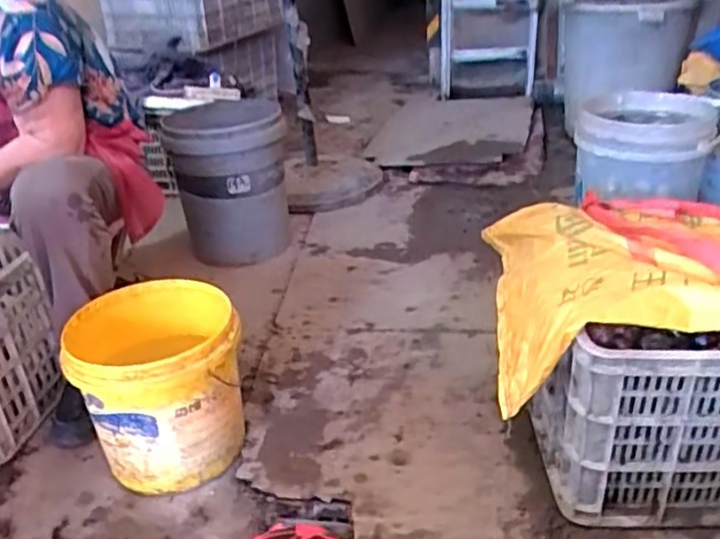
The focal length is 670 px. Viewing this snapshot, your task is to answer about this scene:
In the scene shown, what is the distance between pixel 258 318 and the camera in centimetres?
172.9

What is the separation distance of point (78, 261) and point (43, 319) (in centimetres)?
24.0

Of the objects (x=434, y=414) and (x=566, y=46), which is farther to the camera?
(x=566, y=46)

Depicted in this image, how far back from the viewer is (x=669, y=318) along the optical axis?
0.845 metres

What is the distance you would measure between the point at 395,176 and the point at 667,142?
120.0 cm

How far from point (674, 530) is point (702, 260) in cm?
38.8

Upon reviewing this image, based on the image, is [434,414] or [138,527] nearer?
[138,527]

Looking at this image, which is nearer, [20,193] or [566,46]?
[20,193]

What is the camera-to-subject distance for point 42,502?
1.125 meters

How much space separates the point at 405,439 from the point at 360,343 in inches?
13.97

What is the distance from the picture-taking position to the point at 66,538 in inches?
40.99

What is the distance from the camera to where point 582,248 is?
988 millimetres

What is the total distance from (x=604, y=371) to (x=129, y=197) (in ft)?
3.370

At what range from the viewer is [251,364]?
4.700 feet

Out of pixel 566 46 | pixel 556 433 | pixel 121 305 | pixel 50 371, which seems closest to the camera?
pixel 556 433

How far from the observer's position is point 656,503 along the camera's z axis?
0.965m

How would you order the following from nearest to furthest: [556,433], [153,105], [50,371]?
[556,433]
[50,371]
[153,105]

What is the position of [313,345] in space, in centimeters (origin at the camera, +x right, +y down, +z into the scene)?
(-10.2, 16.6, 148.1)

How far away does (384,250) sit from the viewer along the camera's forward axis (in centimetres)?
195.8

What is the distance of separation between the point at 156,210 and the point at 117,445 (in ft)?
1.821

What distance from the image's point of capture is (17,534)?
105.5cm

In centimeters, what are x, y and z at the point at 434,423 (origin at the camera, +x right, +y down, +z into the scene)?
(13.6, 28.2, 123.5)

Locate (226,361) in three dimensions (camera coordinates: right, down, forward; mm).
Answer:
(-207, 143, 1048)
